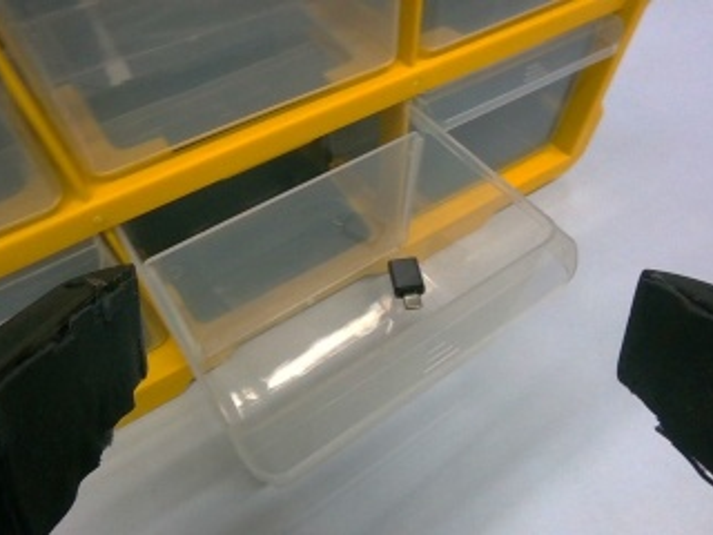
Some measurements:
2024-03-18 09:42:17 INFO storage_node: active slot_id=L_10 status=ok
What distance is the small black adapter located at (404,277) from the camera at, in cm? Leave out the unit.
23.1

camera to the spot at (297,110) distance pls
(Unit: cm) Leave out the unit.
16.6

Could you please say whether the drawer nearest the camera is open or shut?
It is open.

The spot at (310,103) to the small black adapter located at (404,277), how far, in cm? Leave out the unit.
9.6

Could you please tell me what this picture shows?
A clear plastic drawer is pulled out of a yellow-framed storage organizer, with a small black adapter lying inside it and dark gripper fingers at the sides.

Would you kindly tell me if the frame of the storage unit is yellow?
Yes, the frame of the storage unit is yellow.

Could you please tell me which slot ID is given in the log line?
L_10

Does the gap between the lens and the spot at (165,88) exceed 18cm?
No.

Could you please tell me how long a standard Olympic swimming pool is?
A standard Olympic swimming pool is 50 metres long.

